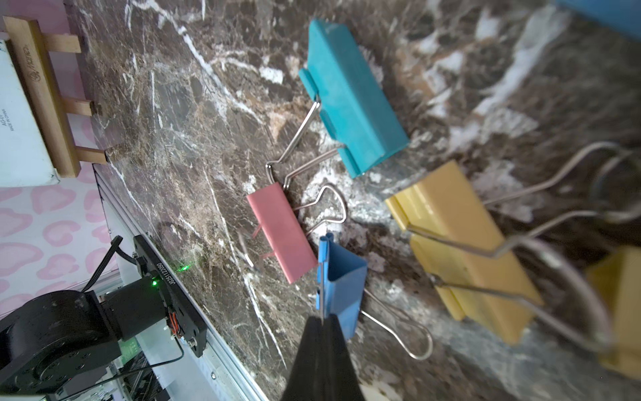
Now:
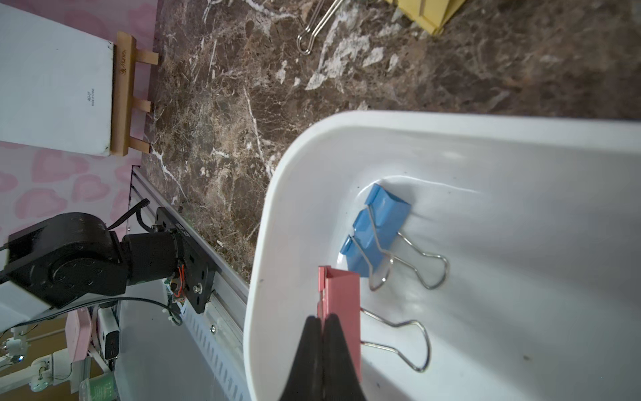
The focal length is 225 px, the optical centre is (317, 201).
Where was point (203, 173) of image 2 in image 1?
[175, 232]
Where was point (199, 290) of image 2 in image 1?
[194, 342]
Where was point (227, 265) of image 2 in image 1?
[216, 332]
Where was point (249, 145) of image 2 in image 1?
[222, 243]
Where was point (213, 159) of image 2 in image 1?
[182, 225]
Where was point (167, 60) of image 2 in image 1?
[92, 51]
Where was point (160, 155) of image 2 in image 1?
[121, 175]
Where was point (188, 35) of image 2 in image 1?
[111, 34]
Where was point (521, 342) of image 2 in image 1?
out of view
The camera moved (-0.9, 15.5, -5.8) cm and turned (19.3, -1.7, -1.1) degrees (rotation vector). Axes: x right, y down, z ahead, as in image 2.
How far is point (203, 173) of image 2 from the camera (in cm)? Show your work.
In image 1: (175, 232)
Lens distortion: small
With the camera's turn undone = (175, 232) rotated by (-19.3, 1.7, 1.1) degrees = (168, 312)
Parallax in y = 312 - 173 = 139 px
Pixels from centre = 312 - 201 = 111 px
Depth = (focal length * move down - pixels from centre * move ahead) / parallax = (225 * 15.5 - 111 * (-5.8)) / 139 = (3487.5 - (-643.8)) / 139 = 4131.3 / 139 = 29.7 cm
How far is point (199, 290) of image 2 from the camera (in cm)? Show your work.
In image 1: (194, 342)
Lens distortion: small, but non-square pixels can throw off triangulation
Estimated depth ~ 28.4 cm
